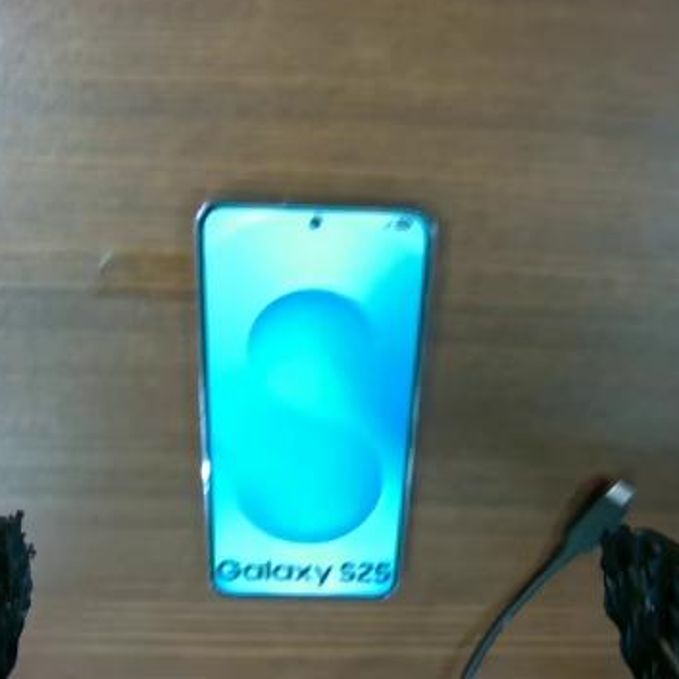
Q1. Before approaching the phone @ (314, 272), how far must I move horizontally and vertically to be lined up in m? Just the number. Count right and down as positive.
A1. [-0.004, -0.006]

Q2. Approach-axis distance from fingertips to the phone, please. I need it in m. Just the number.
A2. 0.108

